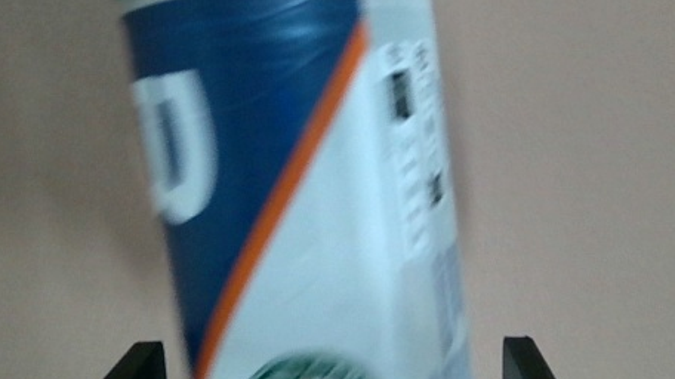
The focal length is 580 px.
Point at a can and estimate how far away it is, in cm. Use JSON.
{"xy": [289, 88], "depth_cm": 11.2}
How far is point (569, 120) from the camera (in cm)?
19.2
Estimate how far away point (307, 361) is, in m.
0.116
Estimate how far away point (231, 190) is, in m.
0.114
